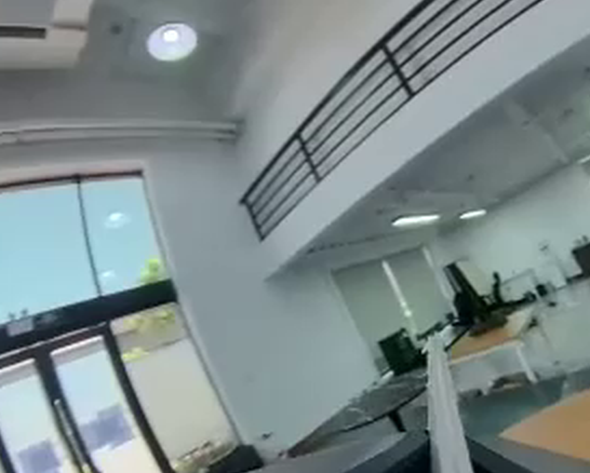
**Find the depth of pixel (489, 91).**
The depth is 200.1 centimeters.

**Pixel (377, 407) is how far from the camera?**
Roughly 160.6 centimeters from the viewpoint.

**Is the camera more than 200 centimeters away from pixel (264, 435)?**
Yes

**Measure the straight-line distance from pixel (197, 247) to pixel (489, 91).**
Straight line: 359.0 centimeters.

